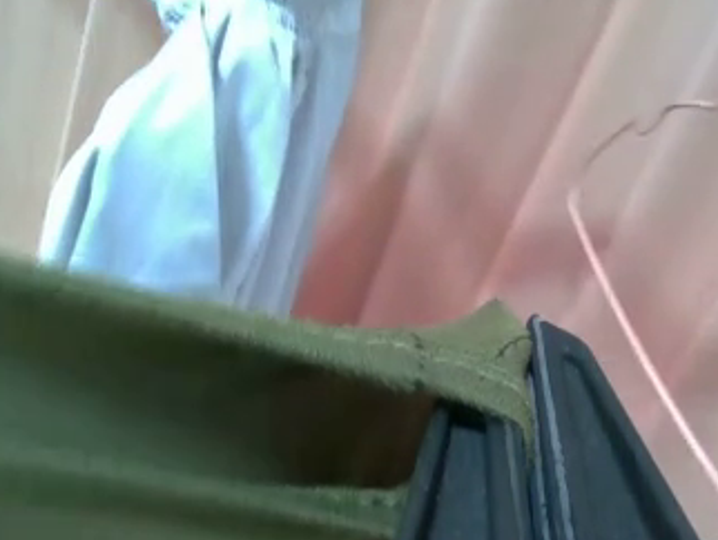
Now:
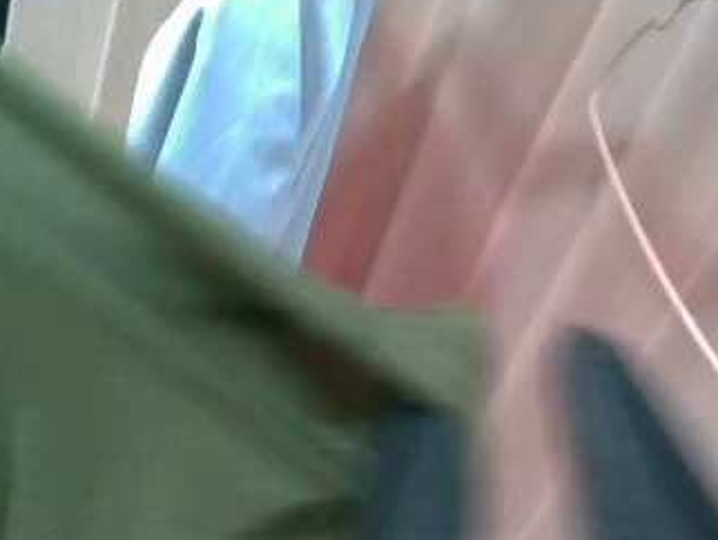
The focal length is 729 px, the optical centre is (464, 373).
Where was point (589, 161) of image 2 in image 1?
[571, 251]
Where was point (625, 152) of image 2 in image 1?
[607, 245]
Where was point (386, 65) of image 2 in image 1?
[357, 153]
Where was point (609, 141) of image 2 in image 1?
[592, 239]
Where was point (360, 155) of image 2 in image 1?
[330, 243]
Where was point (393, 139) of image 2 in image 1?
[365, 228]
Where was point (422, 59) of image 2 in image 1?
[391, 148]
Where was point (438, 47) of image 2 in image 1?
[407, 139]
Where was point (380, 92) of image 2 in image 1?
[350, 180]
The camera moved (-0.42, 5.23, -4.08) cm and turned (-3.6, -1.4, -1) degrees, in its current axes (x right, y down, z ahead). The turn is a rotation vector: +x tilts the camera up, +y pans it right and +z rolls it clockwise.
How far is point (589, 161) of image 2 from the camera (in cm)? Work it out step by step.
In image 1: (571, 251)
Lens distortion: small
Without the rotation = (571, 251) rotated by (3.6, 1.4, 1) degrees = (593, 205)
Disparity in y = 205 - 161 = 44 px
Pixels from centre = 205 - 373 = -168 px
Depth = (focal length · move down - pixels from centre · move ahead) / disparity = (729 · 5.23 - (-168) · (-4.08)) / 44 = (3812.67 - 685.44) / 44 = 3127.23 / 44 = 71.1 cm
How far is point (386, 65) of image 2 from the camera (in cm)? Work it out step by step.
In image 1: (357, 153)
Lens distortion: small
Without the rotation = (357, 153) rotated by (3.6, 1.4, 1) degrees = (377, 101)
Disparity in y = 101 - 65 = 36 px
Pixels from centre = 101 - 373 = -272 px
Depth = (focal length · move down - pixels from centre · move ahead) / disparity = (729 · 5.23 - (-272) · (-4.08)) / 36 = (3812.67 - 1109.76) / 36 = 2702.91 / 36 = 75.1 cm
